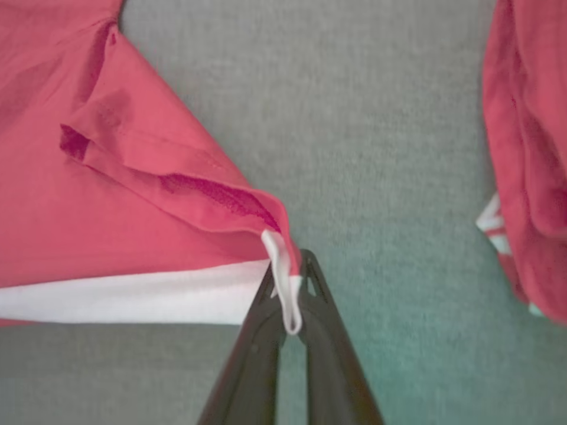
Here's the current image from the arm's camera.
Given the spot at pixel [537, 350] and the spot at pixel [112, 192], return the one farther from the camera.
spot at pixel [112, 192]
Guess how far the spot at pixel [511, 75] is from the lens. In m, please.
0.125
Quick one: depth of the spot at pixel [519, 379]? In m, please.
0.118
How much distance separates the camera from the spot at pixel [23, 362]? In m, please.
0.181
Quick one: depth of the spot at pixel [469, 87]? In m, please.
0.142
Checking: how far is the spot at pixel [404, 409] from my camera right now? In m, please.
0.127
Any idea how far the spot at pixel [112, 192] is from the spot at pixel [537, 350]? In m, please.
0.227
